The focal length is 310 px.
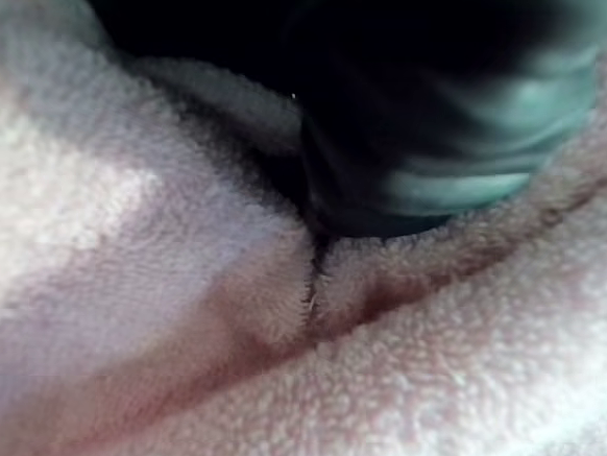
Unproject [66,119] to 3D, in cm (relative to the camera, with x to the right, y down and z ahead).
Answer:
(-6.2, -2.8, 8.3)

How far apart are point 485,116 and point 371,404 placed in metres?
0.059

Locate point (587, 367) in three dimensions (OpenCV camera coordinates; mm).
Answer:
(59, 29, 64)

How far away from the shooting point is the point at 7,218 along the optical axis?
0.080 m

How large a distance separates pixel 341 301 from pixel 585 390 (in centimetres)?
5.4

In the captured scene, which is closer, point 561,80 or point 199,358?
point 561,80

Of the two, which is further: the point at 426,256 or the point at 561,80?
the point at 426,256

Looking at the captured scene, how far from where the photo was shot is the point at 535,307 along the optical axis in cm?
6.7

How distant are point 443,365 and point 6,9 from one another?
0.141 meters

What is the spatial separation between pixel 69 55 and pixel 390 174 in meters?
0.091

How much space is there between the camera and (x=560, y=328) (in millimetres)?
64

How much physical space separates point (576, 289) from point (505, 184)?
0.086 ft

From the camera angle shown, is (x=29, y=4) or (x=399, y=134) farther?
(x=29, y=4)

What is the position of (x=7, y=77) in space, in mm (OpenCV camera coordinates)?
(-78, -40, 83)

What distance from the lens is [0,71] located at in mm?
83

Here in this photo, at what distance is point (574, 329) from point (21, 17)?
15.3cm

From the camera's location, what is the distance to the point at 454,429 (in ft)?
0.216

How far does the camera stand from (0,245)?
8.0cm

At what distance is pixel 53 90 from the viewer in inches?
3.33

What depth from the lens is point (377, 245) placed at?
7.2cm

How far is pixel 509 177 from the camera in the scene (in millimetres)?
64
